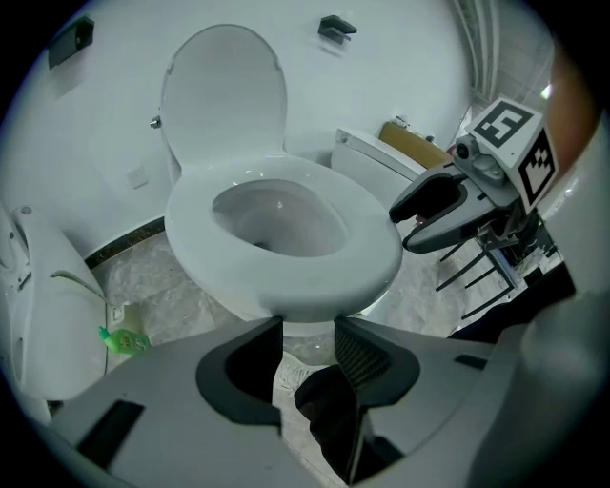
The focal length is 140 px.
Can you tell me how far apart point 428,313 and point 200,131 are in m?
1.21

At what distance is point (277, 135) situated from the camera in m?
0.39

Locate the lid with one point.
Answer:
(224, 96)

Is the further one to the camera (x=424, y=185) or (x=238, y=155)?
(x=238, y=155)

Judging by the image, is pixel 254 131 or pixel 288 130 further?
pixel 288 130

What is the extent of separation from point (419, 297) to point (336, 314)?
871 millimetres

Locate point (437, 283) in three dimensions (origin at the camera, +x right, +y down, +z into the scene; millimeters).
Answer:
(877, 253, 754)

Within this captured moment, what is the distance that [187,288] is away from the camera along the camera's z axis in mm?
490

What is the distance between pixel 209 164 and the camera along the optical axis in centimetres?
31.9

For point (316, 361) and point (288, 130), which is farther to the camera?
point (288, 130)

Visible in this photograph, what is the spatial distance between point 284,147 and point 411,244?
0.48 m

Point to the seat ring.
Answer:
(372, 251)

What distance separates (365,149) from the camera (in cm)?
62.7

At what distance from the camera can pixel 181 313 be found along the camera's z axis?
0.42 meters

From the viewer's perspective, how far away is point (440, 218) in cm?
11.2

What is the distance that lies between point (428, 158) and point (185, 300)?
175.2 cm

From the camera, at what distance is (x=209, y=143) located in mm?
290

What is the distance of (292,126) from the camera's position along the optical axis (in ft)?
2.21

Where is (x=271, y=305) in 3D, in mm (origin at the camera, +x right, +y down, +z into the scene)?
(-26, 43, 97)
